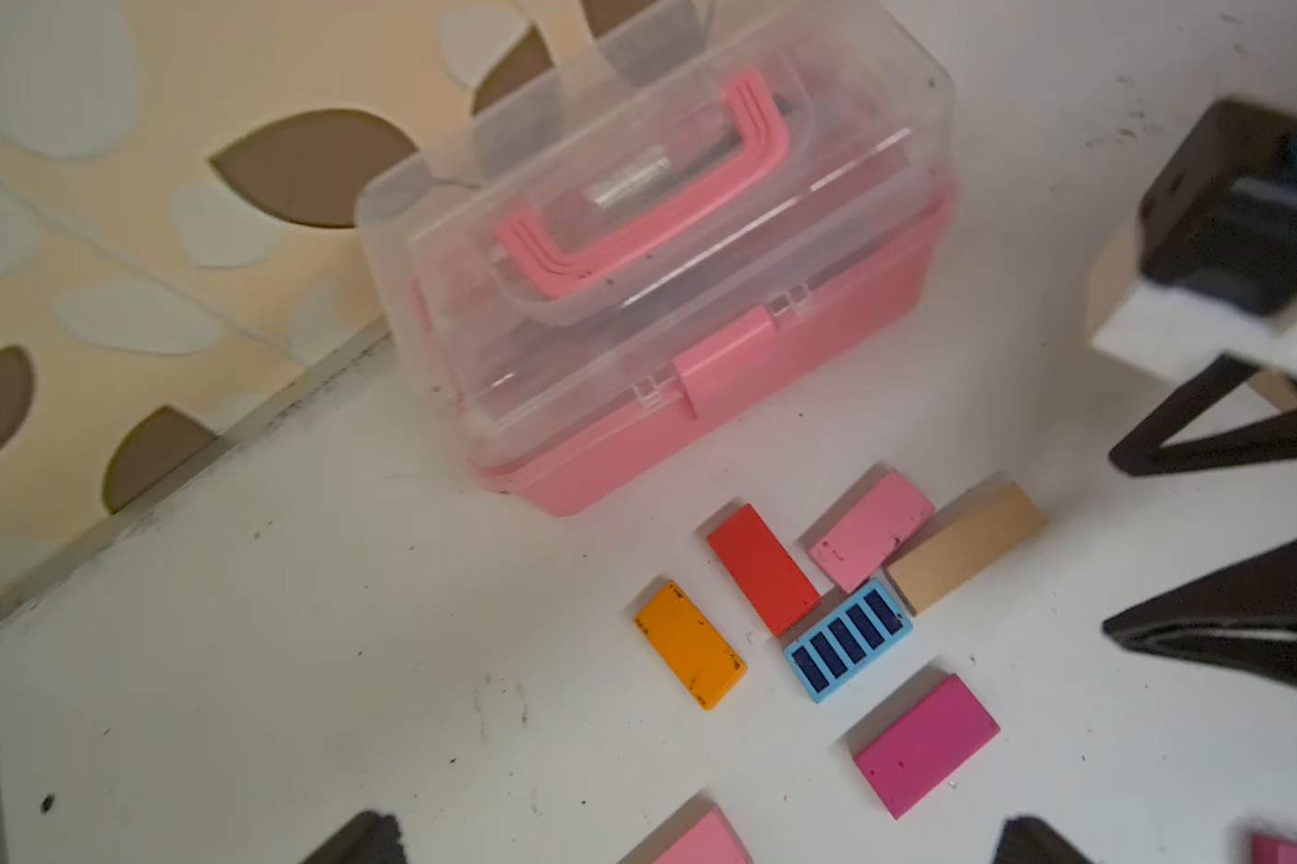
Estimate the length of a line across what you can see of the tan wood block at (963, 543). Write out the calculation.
Physical size ≈ 7.6 cm
Opposite edges: (897, 590), (1029, 497)
Apparent size = sqrt((1029 - 897)^2 + (590 - 497)^2) = 161 px
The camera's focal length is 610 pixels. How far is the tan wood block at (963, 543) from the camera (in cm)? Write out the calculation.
Distance = focal length * physical size / apparent size = 610 * 7.6 / 161 = 28.8 cm
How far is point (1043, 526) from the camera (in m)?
0.290
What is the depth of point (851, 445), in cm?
33.2
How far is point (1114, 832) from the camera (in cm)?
25.6
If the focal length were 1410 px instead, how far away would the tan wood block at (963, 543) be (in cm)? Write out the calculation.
Distance = focal length * physical size / apparent size = 1410 * 7.6 / 161 = 66.6 cm
